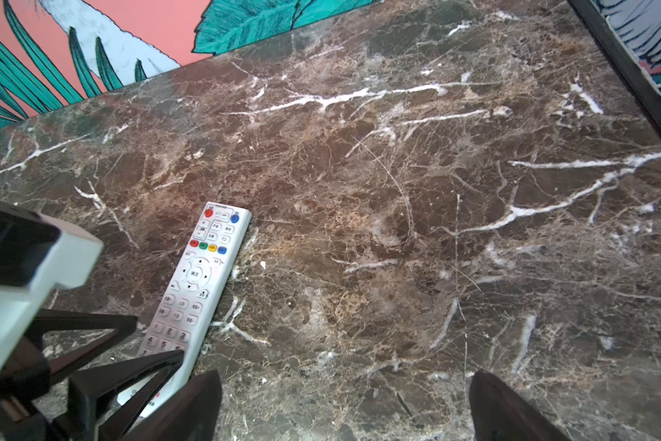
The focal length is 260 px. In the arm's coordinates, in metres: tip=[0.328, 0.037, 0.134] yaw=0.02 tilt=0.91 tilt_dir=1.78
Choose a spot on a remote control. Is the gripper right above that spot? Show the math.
Remote control: at (177, 328)
Spot straight below the gripper: (377, 374)
Error right in the picture ≈ -0.174 m
Error up in the picture ≈ 0.034 m
Picture right, in the arm's axes = (cos(yaw), sin(yaw)) = (cos(0.02), sin(0.02)) = (1.000, 0.020)
Picture up, in the arm's axes = (-sin(yaw), cos(yaw)) = (-0.020, 1.000)
Move = error right × picture right + error up × picture up = -0.174 × (1.000, 0.020) + 0.034 × (-0.020, 1.000) = (-0.175, 0.031) m
Goal = tip + move = (0.328, 0.037) + (-0.175, 0.031) = (0.153, 0.068) m
Distance to move = √((-0.175)² + 0.031²) = 0.178 m
Lined up (within 0.02 m)? 0.178 ≥ 0.02, so no
